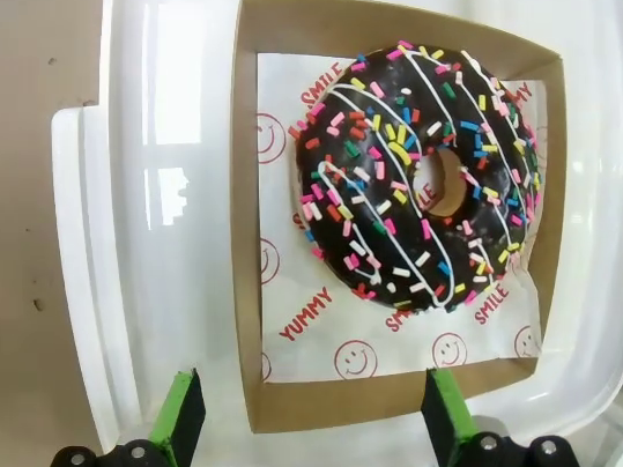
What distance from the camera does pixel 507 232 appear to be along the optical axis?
0.435 feet

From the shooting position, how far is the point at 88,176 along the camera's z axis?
11.6 centimetres

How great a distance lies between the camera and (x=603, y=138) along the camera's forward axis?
0.627 feet

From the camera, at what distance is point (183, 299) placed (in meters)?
0.148

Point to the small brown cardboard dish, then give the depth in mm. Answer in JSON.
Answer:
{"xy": [388, 16], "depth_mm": 123}

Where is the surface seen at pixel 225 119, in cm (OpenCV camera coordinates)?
(-3.0, -4.0, 14.1)

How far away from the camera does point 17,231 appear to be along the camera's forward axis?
0.134 metres

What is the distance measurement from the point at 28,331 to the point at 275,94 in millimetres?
136

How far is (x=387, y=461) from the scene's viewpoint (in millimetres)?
177

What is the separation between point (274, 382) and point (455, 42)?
0.145 meters

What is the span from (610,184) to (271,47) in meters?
0.202

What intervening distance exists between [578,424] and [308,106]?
0.241 m

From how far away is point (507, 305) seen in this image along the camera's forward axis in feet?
0.563

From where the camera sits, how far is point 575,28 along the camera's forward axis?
0.574 ft

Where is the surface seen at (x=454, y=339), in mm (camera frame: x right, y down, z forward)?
(63, 46, 172)

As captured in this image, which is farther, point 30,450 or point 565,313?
point 565,313

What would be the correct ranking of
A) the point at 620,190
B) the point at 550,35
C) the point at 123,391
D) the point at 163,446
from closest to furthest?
the point at 163,446 → the point at 123,391 → the point at 550,35 → the point at 620,190

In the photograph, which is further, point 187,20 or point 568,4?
point 568,4
